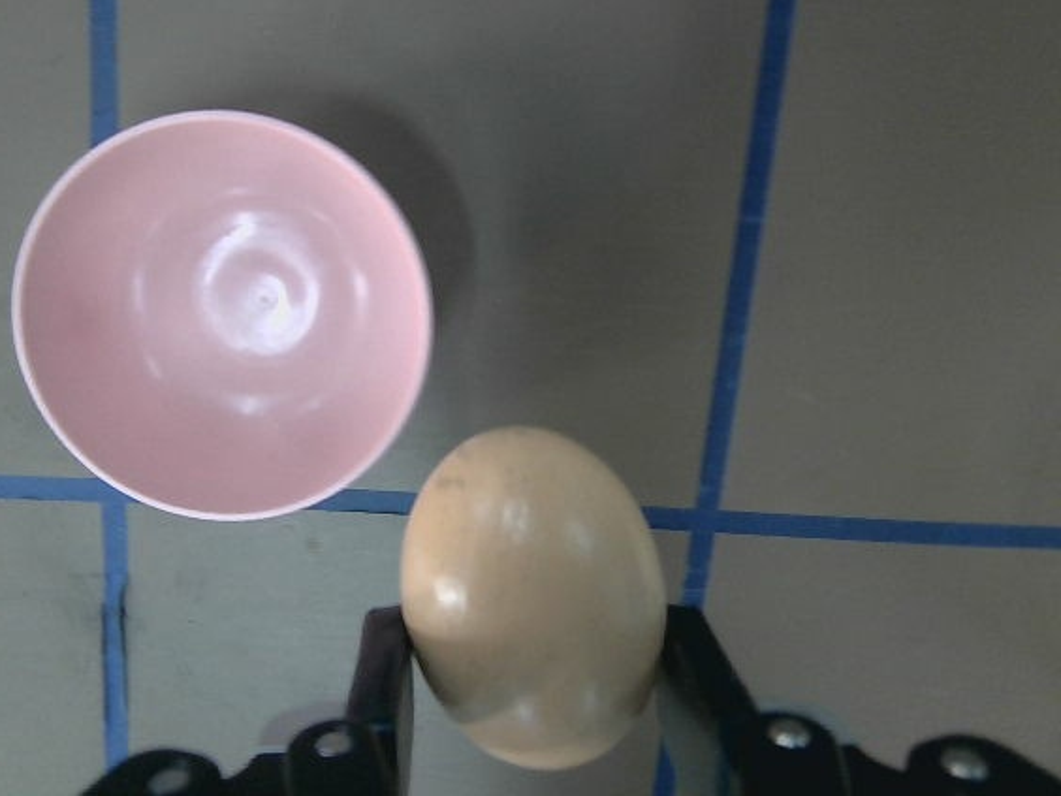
Query: Would you say the small pink bowl at pixel [222, 286] is wider than 6 cm?
Result: yes
Query: What gripper opening do I need for the tan egg at pixel [531, 580]? Use cm. Digits only.
Result: 4.2
Query: How far from the camera would you say the small pink bowl at pixel [222, 286] is? Use cm. Digits only.
Result: 32.5
Query: How far back from the lens is the tan egg at pixel [531, 580]? Use cm. Digits only.
Result: 13.3
